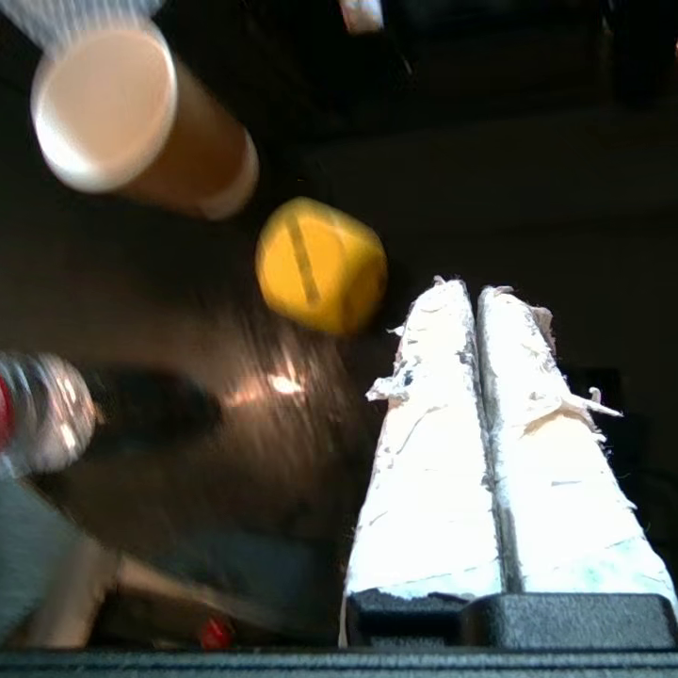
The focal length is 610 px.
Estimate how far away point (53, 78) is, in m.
0.304
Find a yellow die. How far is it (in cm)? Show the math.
Position in the image: (319, 257)
Opposite edges: (260, 240), (381, 295)
Span in pixels = sqrt((381 - 260)^2 + (295 - 240)^2) = 133 px
Actual span: about 7.0 cm
Depth = focal length * actual span / span in pixels = 610 * 7.0 / 133 = 32.1 cm
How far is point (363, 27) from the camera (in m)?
0.367
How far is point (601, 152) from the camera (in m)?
0.326
